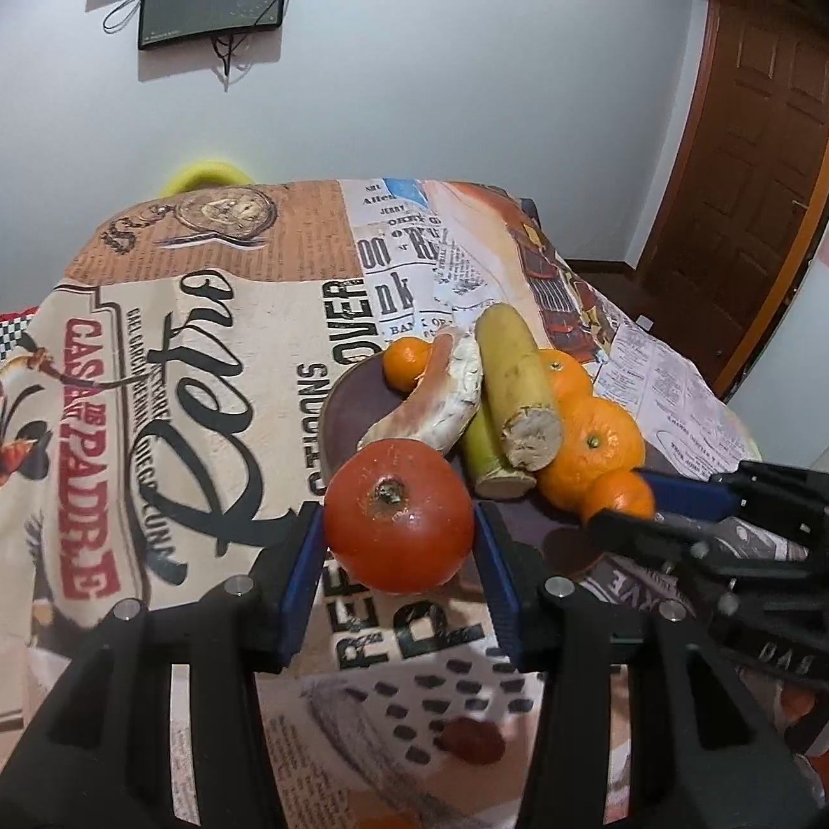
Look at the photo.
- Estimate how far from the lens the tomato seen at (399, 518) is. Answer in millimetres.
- Approximately 103 mm.
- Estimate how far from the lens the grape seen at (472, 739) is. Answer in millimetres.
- Approximately 116 mm.
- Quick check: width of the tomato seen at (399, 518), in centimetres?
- About 4.3 cm.
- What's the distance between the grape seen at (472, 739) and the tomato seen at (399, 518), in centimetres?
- Straight line: 11.0 cm.
